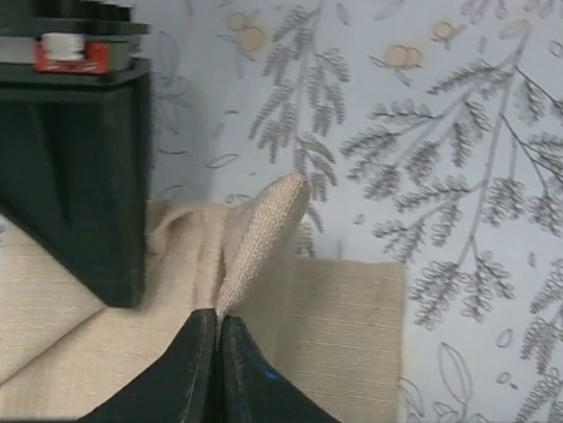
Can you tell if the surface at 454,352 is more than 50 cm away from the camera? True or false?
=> false
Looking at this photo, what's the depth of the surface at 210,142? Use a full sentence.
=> Relative to the camera, the surface at 210,142 sits at a depth of 22.7 cm.
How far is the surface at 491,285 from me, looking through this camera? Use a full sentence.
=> Relative to the camera, the surface at 491,285 sits at a depth of 19.8 cm.
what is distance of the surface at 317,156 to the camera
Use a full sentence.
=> Relative to the camera, the surface at 317,156 sits at a depth of 22.0 cm.
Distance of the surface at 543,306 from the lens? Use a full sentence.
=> The camera is separated from the surface at 543,306 by 19.5 cm.
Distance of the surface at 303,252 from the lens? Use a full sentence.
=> The image puts the surface at 303,252 at a depth of 20.8 cm.
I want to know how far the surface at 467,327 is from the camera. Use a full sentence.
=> The camera sees the surface at 467,327 at a depth of 19.5 cm.
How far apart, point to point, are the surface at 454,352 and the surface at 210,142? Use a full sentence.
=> The vector from the surface at 454,352 to the surface at 210,142 has a length of 12.1 cm.
